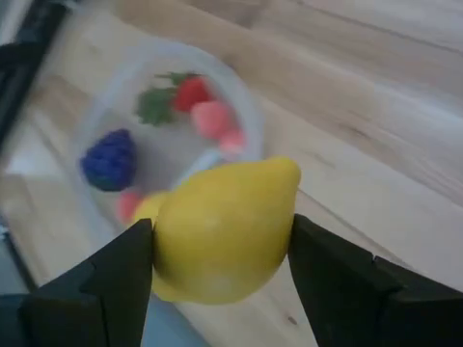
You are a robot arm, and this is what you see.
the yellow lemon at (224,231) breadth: 4.1 cm
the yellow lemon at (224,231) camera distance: 8.7 cm
